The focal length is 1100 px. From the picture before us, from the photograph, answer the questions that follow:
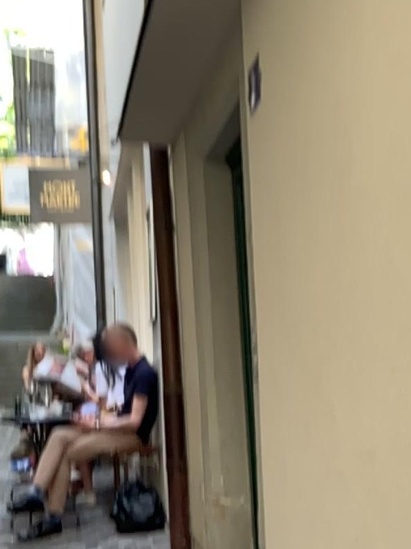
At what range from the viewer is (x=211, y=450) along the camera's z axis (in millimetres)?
4907

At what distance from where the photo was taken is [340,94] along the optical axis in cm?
264

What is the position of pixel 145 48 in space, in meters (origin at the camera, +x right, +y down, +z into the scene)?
(-0.23, -0.88, 4.47)

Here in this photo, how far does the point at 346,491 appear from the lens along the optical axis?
2.62m

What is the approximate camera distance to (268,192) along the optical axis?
136 inches

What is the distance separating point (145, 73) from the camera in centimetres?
475

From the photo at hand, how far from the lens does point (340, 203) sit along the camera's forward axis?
2647 millimetres

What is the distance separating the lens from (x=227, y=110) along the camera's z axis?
4522mm

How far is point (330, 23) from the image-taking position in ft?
8.96

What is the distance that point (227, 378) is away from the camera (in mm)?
4778
